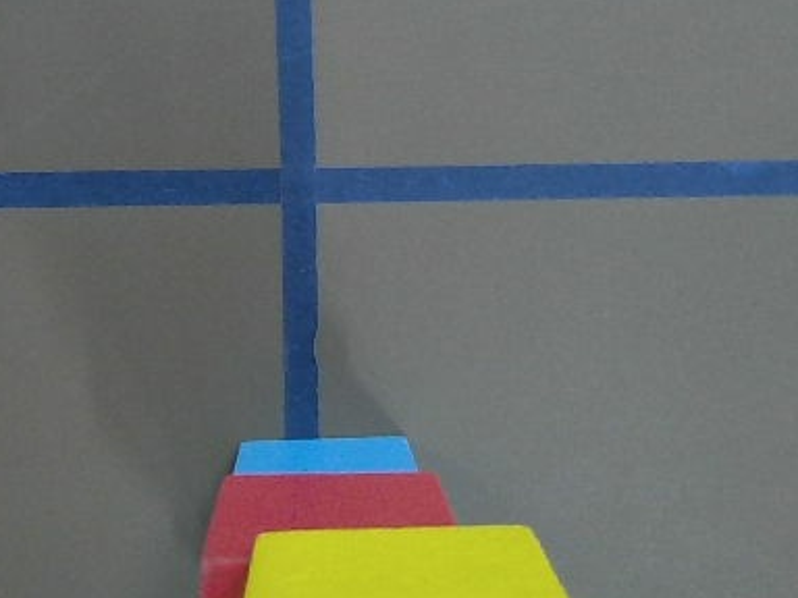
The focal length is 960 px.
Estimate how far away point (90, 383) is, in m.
0.274
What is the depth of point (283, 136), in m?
0.271
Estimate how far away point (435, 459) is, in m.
0.278
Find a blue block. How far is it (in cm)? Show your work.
Pixel: (385, 453)
Endpoints: (237, 456), (412, 454)
Size in the image = sqrt((412 - 237)^2 + (456 - 454)^2) = 175 px
True size ≈ 4.8 cm
Depth = focal length * true size / size in the image = 960 * 4.8 / 175 = 26.3 cm
